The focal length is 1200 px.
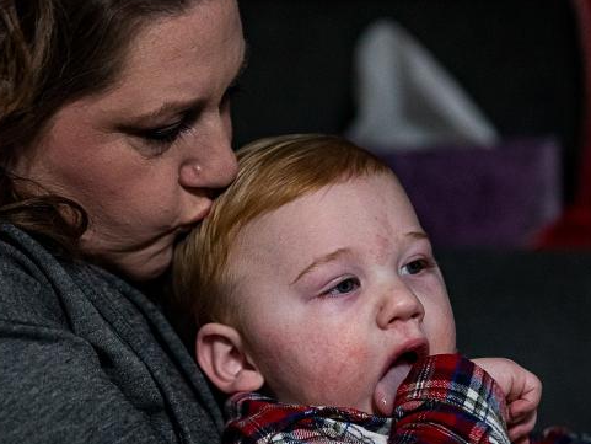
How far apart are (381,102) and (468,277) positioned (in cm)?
82

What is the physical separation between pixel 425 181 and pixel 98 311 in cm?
130

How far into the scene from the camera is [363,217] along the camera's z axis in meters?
1.21

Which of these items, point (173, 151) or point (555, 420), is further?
point (555, 420)

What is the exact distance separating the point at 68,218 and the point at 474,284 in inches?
29.1

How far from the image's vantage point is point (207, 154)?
1153mm

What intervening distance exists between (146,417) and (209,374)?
220 mm

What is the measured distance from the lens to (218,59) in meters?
1.10

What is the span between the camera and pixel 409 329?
1.17m

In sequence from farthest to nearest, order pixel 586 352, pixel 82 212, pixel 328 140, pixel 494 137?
pixel 494 137 > pixel 586 352 > pixel 328 140 > pixel 82 212

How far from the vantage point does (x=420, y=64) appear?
8.14 feet

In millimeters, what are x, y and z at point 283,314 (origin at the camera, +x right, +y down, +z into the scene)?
(-12, 92, 1200)

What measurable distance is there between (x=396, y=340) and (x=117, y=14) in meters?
0.41

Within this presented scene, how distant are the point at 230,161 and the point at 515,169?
130 centimetres

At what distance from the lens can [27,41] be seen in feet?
3.35

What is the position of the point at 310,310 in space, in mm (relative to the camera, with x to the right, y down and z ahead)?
(14, 88, 1189)

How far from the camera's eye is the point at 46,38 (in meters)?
1.01

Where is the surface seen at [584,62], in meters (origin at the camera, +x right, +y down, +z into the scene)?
(0.60, -0.33, 2.55)

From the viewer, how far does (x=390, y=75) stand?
2.49 metres

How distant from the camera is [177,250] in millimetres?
1289

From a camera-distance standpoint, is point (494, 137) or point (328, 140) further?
point (494, 137)

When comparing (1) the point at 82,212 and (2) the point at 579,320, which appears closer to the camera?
(1) the point at 82,212

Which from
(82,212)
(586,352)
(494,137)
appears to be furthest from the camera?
(494,137)
